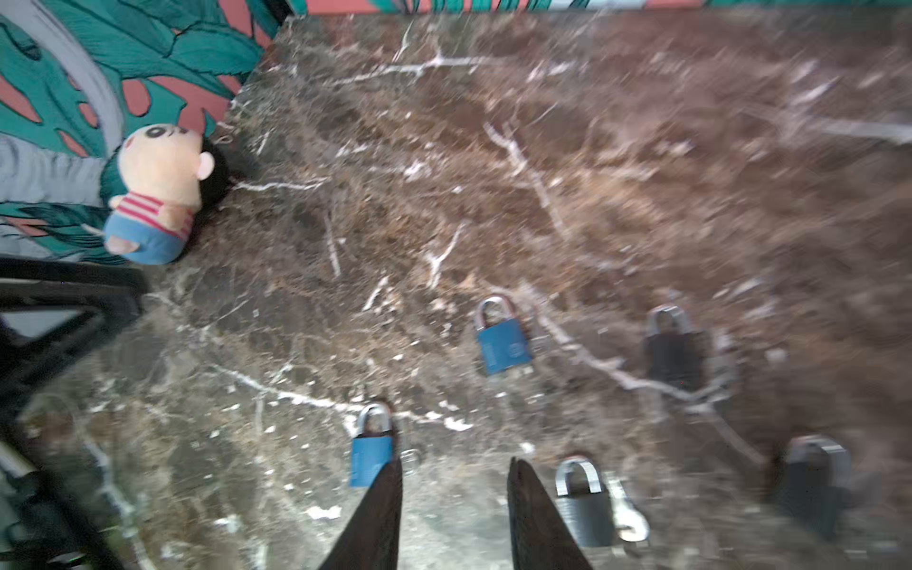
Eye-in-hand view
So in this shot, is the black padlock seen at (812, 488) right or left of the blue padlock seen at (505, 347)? right
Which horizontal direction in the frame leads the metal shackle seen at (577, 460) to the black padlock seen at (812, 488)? right
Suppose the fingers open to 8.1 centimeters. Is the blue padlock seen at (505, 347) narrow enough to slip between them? Yes.
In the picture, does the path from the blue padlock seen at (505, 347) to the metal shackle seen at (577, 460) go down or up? down
